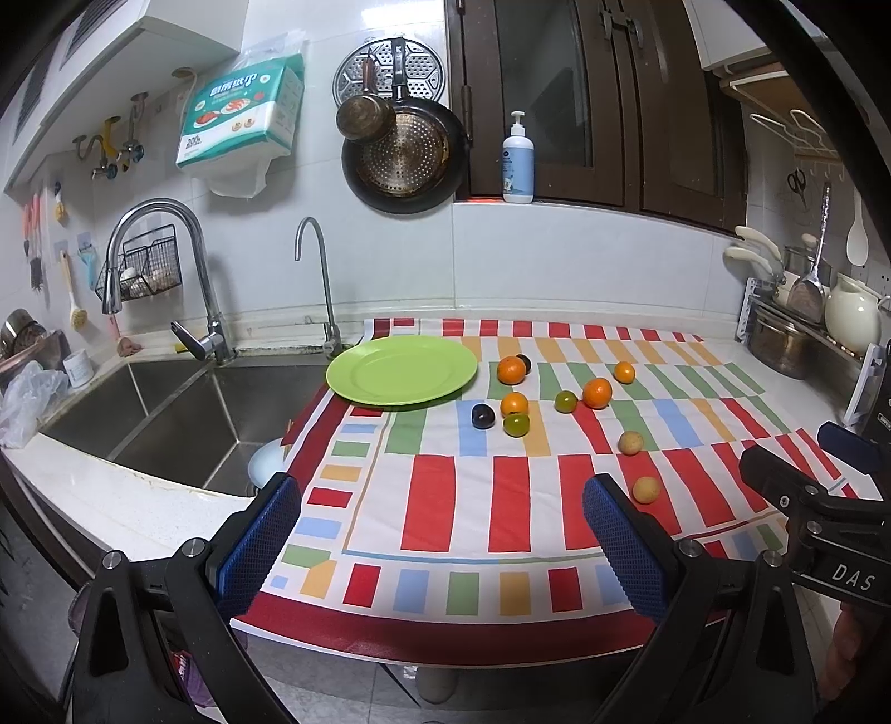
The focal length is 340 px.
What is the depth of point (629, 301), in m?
0.635
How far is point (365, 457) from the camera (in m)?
0.350
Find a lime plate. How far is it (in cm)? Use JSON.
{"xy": [388, 370], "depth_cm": 51.6}
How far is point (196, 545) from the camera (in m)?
0.062
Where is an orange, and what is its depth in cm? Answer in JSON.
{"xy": [598, 390], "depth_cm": 39.7}
